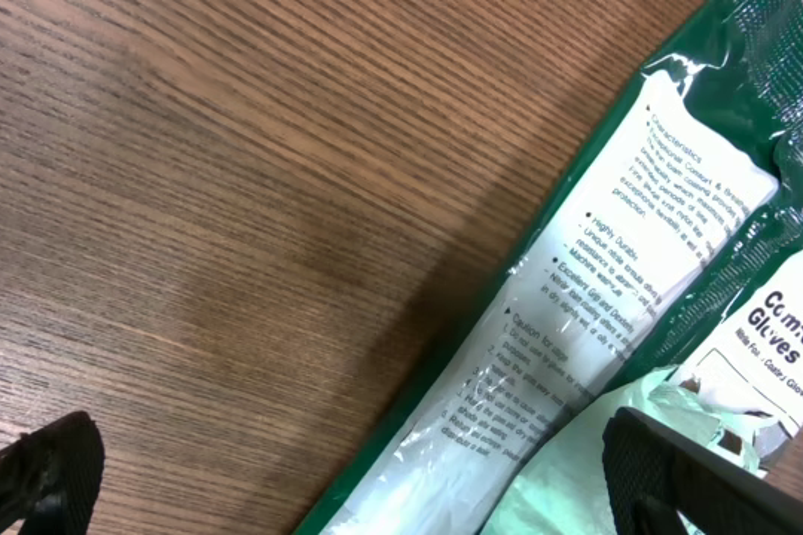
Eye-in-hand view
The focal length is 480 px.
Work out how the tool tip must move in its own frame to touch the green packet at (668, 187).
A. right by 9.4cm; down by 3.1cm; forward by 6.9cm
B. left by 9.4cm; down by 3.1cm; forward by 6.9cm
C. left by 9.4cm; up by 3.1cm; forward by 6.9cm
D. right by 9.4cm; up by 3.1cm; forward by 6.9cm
D. right by 9.4cm; up by 3.1cm; forward by 6.9cm
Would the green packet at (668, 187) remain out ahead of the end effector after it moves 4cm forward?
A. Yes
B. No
A. Yes
